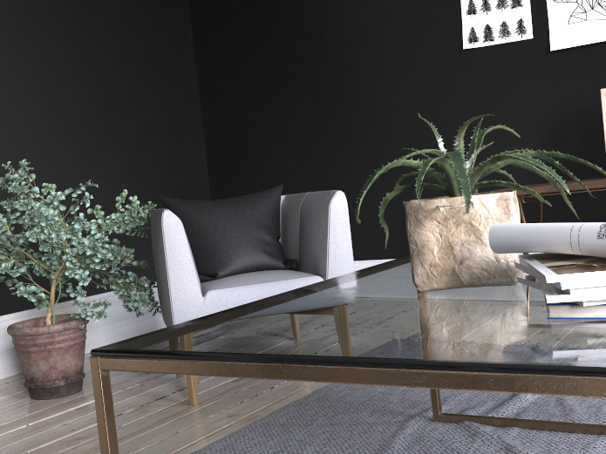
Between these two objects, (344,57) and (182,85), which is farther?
(182,85)

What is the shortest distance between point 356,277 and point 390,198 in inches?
15.4

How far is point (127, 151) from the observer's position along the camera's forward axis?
16.3ft

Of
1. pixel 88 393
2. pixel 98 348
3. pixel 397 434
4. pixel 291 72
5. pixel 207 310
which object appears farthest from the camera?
pixel 291 72

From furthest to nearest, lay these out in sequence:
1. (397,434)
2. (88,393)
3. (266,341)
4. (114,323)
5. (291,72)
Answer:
1. (291,72)
2. (114,323)
3. (88,393)
4. (397,434)
5. (266,341)

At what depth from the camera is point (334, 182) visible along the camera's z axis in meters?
5.12

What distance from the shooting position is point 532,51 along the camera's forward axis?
437cm

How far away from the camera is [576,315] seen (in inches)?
47.1

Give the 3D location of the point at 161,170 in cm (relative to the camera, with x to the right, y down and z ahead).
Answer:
(-97, -39, 525)

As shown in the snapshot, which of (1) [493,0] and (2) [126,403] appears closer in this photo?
(2) [126,403]

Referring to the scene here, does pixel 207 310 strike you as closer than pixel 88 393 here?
Yes

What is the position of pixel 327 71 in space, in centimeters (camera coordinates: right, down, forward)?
(16, -102, 506)

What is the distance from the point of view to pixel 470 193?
4.70ft

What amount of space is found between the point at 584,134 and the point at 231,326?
334cm

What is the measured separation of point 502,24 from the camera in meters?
4.44

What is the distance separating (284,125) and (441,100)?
3.71 ft

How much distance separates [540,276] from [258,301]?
74 cm

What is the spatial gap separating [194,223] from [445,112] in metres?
1.92

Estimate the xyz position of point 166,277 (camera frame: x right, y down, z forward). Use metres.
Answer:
(-0.55, 0.20, 3.08)

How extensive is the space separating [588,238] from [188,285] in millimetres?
2088

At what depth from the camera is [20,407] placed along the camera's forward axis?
3360mm

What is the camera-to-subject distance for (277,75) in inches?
207

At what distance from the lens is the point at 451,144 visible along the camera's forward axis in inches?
184
